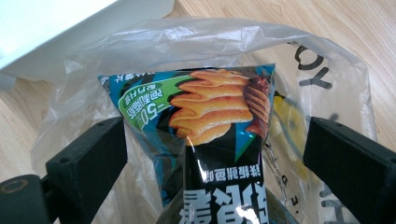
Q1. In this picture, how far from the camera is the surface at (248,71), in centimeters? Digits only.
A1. 16.9

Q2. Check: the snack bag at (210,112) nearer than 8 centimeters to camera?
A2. No

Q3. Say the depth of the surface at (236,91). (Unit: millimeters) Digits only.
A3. 145

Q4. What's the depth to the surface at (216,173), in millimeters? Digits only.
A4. 111

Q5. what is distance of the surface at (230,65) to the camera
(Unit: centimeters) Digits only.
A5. 20.1

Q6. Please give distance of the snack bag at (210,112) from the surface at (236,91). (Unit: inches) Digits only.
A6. 1.2

